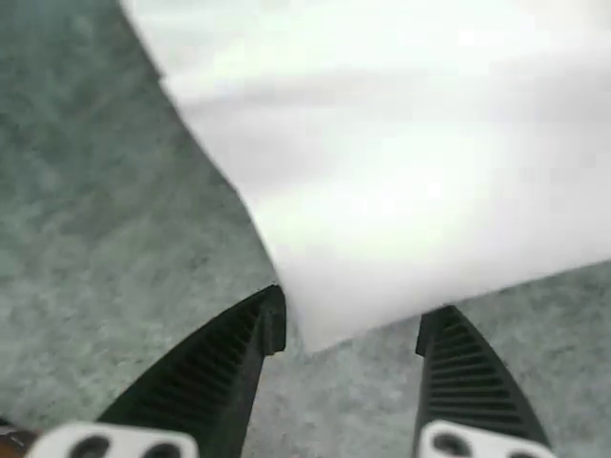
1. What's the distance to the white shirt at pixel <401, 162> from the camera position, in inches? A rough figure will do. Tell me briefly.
It's roughly 4 in from the lens.
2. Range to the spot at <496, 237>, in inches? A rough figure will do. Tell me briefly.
Looks like 5 in.
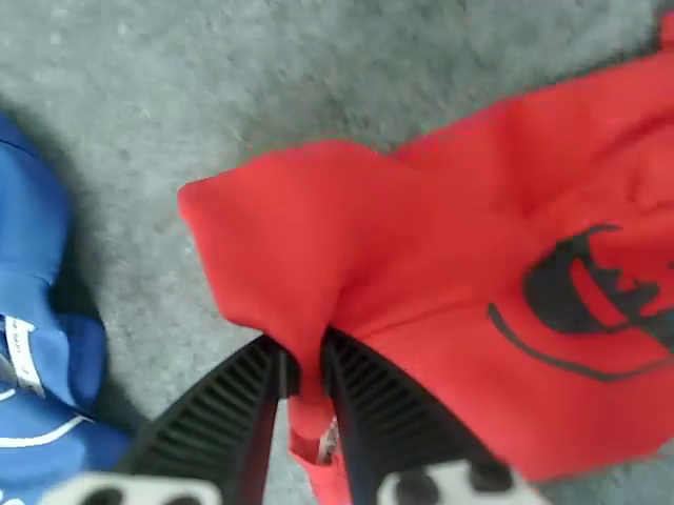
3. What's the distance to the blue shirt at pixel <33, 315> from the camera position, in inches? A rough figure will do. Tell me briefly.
It's roughly 8 in from the lens.
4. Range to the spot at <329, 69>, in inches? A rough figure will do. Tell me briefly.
Looks like 9 in.
